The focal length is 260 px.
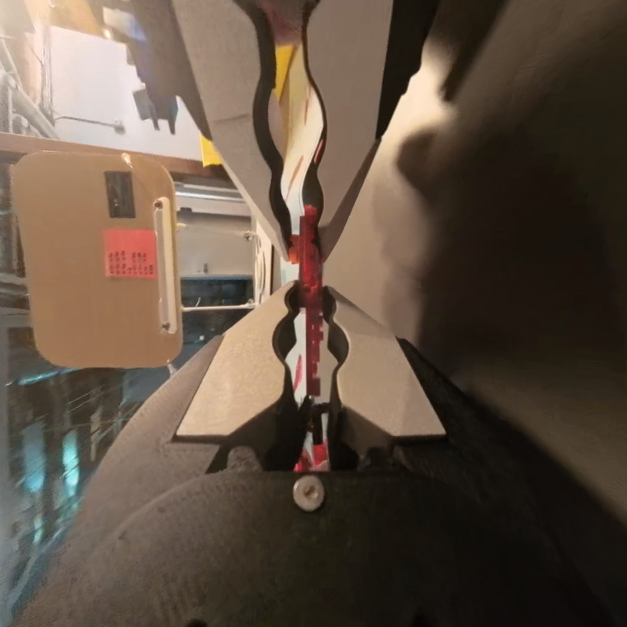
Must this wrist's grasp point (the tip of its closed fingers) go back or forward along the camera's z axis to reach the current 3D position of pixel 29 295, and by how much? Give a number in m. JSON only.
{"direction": "forward", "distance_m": 0.278}

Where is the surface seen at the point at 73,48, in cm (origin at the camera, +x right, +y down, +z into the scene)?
(-356.4, -393.2, 390.3)

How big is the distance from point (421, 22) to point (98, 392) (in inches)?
252.82

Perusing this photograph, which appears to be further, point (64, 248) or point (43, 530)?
point (43, 530)

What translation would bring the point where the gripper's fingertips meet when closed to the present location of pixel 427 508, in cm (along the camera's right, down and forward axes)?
(2.1, 5.1, -10.4)

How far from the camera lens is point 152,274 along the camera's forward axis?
0.437m

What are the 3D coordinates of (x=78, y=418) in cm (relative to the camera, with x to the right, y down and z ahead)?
(-373.6, 166.7, 417.7)

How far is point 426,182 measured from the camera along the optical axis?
11.5 centimetres

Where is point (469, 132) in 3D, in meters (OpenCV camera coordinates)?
(0.057, -0.066, 0.096)

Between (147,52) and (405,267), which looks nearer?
(405,267)

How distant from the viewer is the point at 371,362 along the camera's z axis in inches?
3.33

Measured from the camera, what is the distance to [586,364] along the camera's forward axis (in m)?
0.067

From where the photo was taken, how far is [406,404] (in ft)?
0.235

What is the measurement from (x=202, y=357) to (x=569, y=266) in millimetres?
109

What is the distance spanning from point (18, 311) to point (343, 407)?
3.408 m

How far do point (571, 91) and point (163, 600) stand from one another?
0.137 meters

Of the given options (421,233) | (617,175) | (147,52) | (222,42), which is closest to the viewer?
(617,175)

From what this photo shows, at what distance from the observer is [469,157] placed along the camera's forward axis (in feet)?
0.315

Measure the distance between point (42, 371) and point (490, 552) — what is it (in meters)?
4.736

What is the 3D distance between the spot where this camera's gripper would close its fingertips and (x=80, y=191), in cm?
48.0

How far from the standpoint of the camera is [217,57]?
0.282 ft

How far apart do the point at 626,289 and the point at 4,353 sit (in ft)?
11.185

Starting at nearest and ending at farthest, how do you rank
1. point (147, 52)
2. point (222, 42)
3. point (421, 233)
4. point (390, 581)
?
point (390, 581), point (222, 42), point (421, 233), point (147, 52)

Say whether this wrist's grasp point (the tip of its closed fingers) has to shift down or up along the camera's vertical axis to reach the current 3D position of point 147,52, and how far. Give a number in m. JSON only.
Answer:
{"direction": "up", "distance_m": 1.589}

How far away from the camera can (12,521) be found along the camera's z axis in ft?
8.431

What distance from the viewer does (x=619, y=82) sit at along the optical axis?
60 millimetres

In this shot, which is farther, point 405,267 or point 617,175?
point 405,267
